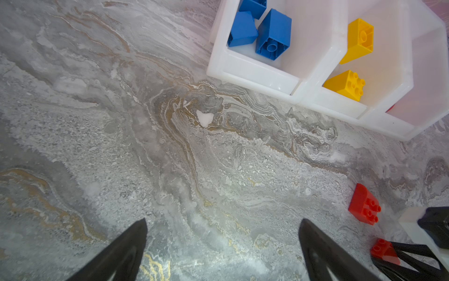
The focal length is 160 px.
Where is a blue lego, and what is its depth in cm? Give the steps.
Location: (275, 27)
Opposite edges: (258, 27), (290, 42)
Span in pixels = √((290 - 258)² + (42 - 27)²) = 35 px
Real span ≈ 4.6 cm
Depth = focal length × real span / span in pixels = 160 × 4.6 / 35 = 21.0 cm
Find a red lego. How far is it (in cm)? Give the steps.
Location: (363, 208)
Opposite edges: (361, 221), (370, 193)
Span in pixels = √((370 - 361)² + (221 - 193)²) = 29 px
Real span ≈ 4.4 cm
Depth = focal length × real span / span in pixels = 160 × 4.4 / 29 = 24.3 cm
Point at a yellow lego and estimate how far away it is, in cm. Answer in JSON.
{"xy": [360, 30], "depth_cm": 19.9}
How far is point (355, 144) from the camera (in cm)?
27.4
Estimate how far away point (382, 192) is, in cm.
28.5
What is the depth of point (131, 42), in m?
0.170
